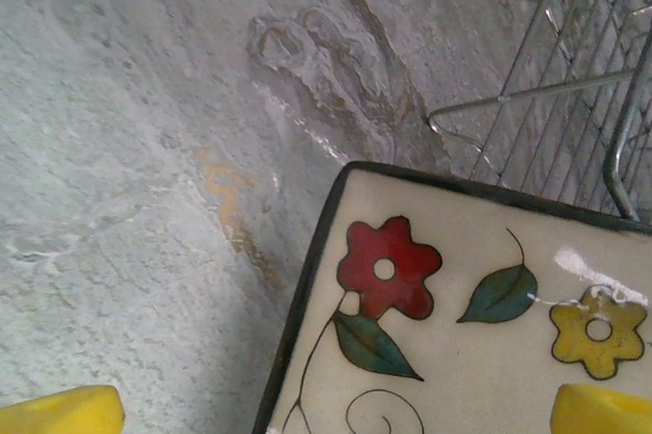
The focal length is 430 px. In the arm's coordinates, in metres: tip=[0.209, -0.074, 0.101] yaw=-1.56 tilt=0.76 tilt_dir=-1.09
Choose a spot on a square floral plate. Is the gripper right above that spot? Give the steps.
Square floral plate: at (453, 300)
Spot straight below the gripper: (176, 313)
Offset right in the picture ≈ 0.079 m
Offset up in the picture ≈ 0.006 m
Picture right, in the arm's axes = (cos(yaw), sin(yaw)) = (cos(-1.56), sin(-1.56)) = (0.011, -1.000)
Picture up, in the arm's axes = (-sin(yaw), cos(yaw)) = (1.000, 0.011)
Move = offset right × picture right + offset up × picture up = 0.079 × (0.011, -1.000) + 0.006 × (1.000, 0.011) = (0.007, -0.079) m
Goal = tip + move = (0.209, -0.074) + (0.007, -0.079) = (0.216, -0.153) m
Length of the move = √(0.007² + (-0.079)²) = 0.079 m
Lined up (within 0.02 m)? 0.079 ≥ 0.02, so no
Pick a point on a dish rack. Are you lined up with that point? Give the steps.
Dish rack: at (578, 125)
Spot straight below the gripper: (176, 313)
Offset right in the picture ≈ 0.360 m
Offset up in the picture ≈ 0.103 m
Picture right, in the arm's axes = (cos(yaw), sin(yaw)) = (cos(-1.56), sin(-1.56)) = (0.011, -1.000)
Picture up, in the arm's axes = (-sin(yaw), cos(yaw)) = (1.000, 0.011)
Move = offset right × picture right + offset up × picture up = 0.360 × (0.011, -1.000) + 0.103 × (1.000, 0.011) = (0.107, -0.359) m
Goal = tip + move = (0.209, -0.074) + (0.107, -0.359) = (0.316, -0.433) m
Length of the move = √(0.107² + (-0.359)²) = 0.375 m
Lined up (within 0.02 m)? 0.375 ≥ 0.02, so no
